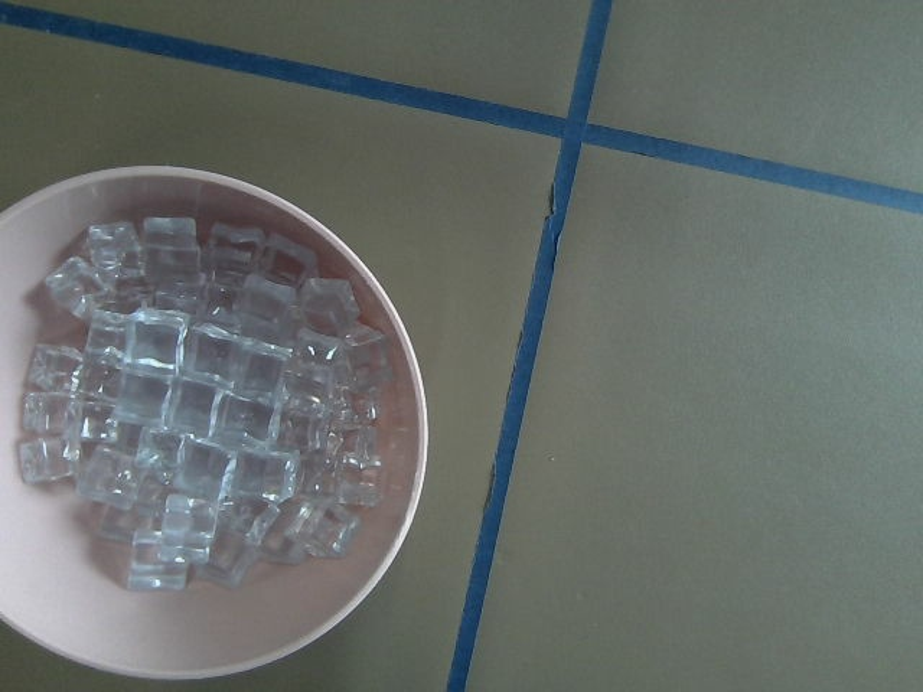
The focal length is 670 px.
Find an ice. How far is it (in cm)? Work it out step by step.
Position in the image: (55, 364)
Edges: (31, 361), (74, 373)
Size in pixels = √((74 - 31)² + (373 - 361)²) = 45 px
Real size ≈ 2.1 cm
Depth = focal length × real size / size in pixels = 670 × 2.1 / 45 = 31.3 cm
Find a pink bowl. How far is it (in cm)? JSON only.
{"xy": [65, 597], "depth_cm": 28.6}
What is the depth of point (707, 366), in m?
0.355
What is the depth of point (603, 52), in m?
0.337
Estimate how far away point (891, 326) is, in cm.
35.5
